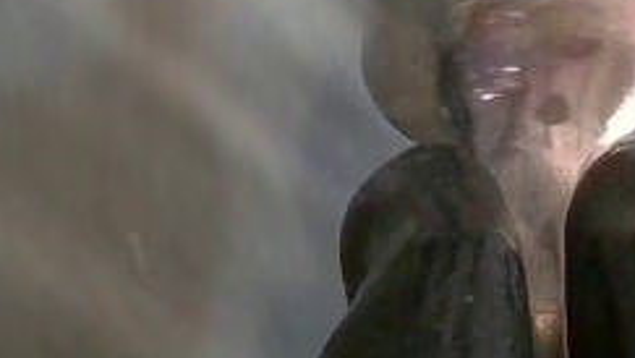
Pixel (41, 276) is 0.0 cm above the tabletop.
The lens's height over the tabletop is 8.2 cm.
